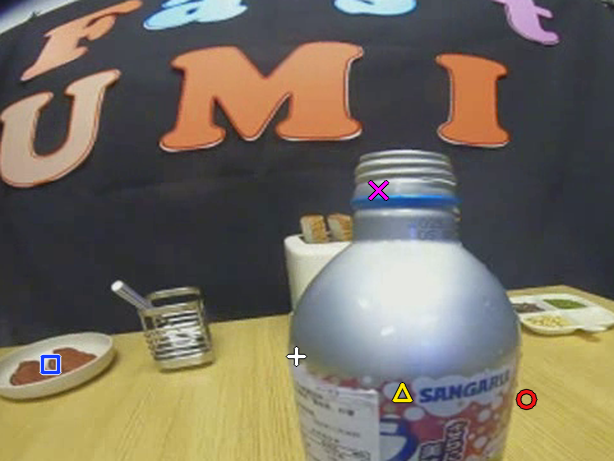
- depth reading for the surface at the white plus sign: 103 mm
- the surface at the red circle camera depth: 291 mm
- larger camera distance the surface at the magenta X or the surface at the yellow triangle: the surface at the magenta X
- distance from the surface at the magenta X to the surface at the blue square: 564 mm
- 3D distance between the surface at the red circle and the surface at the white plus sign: 293 mm
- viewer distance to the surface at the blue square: 474 mm
